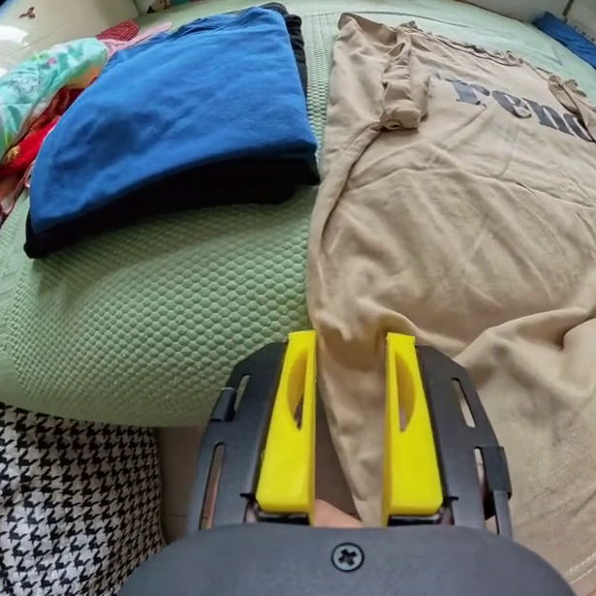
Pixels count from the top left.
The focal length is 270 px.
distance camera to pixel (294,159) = 20.8 centimeters
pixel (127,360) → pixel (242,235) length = 14.0 centimeters
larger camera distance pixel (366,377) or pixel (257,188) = pixel (257,188)
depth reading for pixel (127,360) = 20.7 centimeters
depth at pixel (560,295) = 15.7 centimeters
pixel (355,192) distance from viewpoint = 22.0 centimeters
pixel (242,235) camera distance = 22.1 centimeters
